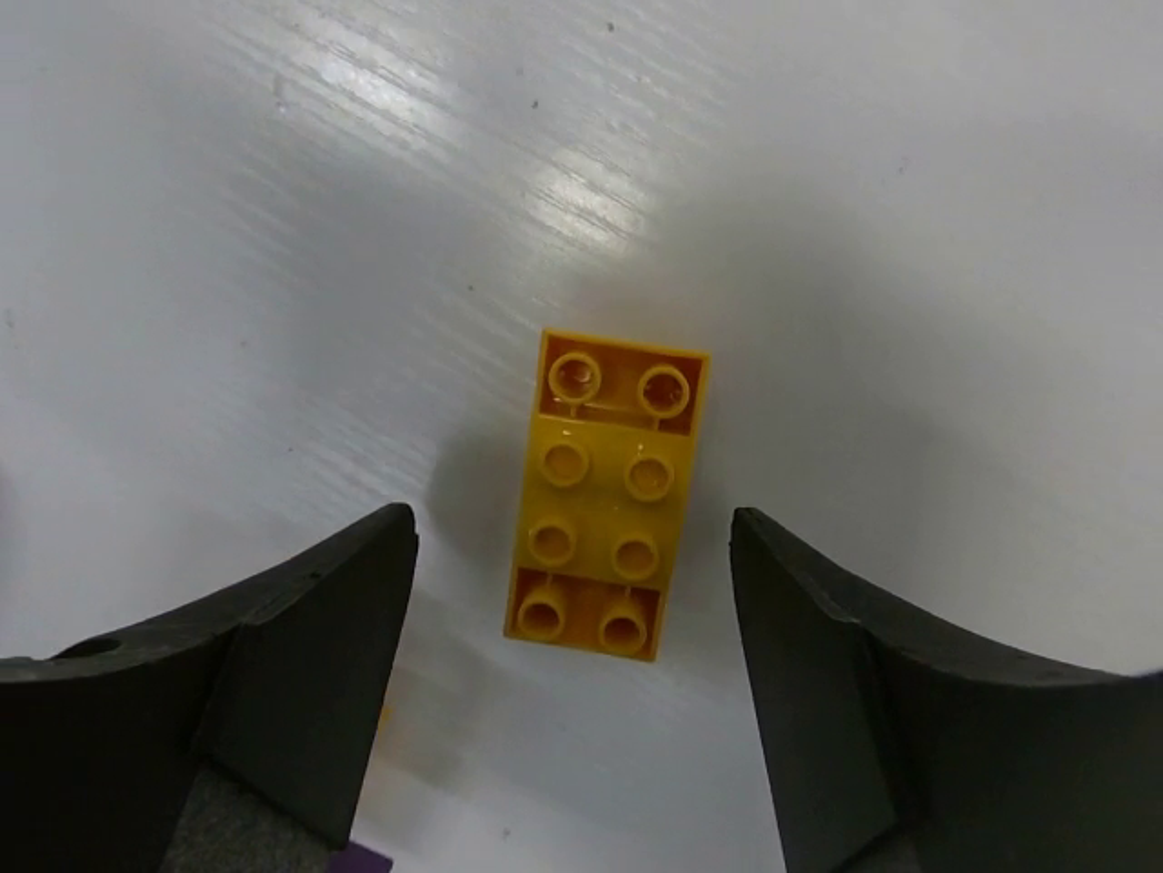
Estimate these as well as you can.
**Depth to the orange-yellow brick, please.**
The orange-yellow brick has a depth from the camera of 13.5 centimetres.

**Any idea how wide the orange-yellow brick is?**
The orange-yellow brick measures 3.1 centimetres across.

**Need to know how long the orange-yellow brick is before moving on.**
The longest measurement of the orange-yellow brick is around 6.1 centimetres.

